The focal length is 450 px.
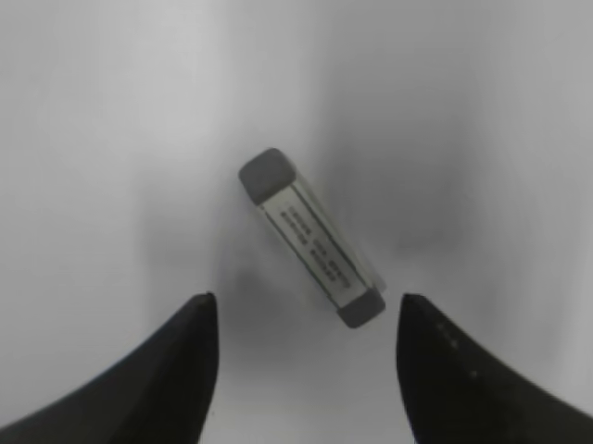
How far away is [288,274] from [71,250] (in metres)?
0.074

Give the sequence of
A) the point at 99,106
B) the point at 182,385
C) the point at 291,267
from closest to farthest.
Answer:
the point at 182,385, the point at 99,106, the point at 291,267

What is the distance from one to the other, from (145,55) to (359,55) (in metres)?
0.064

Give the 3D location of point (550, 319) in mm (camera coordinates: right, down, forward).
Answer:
(96, 44, 173)

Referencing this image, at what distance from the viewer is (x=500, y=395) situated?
0.074 meters

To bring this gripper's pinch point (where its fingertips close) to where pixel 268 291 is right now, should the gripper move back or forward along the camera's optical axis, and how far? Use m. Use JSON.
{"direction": "forward", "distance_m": 0.044}

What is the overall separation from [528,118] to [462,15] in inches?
1.57

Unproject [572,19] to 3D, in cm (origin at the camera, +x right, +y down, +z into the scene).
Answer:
(8.3, -5.6, 13.8)

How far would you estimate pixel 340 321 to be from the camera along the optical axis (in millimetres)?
170

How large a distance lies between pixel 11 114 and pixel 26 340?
82mm

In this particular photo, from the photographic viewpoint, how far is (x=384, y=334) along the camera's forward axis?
17.2 centimetres

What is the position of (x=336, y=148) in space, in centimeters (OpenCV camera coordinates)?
(1.3, -1.8, 14.8)

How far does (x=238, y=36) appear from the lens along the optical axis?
0.444ft

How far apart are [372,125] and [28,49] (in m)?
0.105

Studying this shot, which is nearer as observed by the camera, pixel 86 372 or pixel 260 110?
pixel 260 110

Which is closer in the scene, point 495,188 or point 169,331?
point 169,331

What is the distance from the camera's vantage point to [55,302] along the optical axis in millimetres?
161

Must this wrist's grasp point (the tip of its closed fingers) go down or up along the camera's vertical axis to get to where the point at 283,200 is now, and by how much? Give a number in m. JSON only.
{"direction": "up", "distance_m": 0.033}

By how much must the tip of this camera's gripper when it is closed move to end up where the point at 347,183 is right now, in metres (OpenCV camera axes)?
(0.015, -0.039, 0.032)

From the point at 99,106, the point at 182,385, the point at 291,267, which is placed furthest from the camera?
the point at 291,267

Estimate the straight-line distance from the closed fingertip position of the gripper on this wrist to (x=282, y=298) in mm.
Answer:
45

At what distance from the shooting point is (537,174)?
0.154m

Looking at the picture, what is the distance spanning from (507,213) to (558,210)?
0.018m

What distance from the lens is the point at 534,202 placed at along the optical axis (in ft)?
0.516

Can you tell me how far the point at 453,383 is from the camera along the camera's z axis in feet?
0.267

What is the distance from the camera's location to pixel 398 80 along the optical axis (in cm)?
14.2

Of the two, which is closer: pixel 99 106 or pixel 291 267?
pixel 99 106
